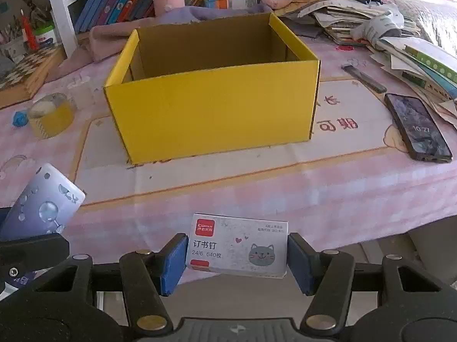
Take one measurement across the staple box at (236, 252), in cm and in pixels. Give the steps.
Actual span: about 3.0 cm
Endpoints: (235, 275), (240, 217)
Span in the image = sqrt((240 - 235)^2 + (275 - 217)^2) = 58 px
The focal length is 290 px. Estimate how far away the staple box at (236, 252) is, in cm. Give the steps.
Distance = focal length * actual span / span in the image = 290 * 3.0 / 58 = 15.0 cm
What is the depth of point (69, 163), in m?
0.381
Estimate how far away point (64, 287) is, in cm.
7.3
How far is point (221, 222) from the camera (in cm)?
14.9
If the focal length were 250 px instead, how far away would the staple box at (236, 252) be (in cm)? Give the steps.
Distance = focal length * actual span / span in the image = 250 * 3.0 / 58 = 12.9 cm
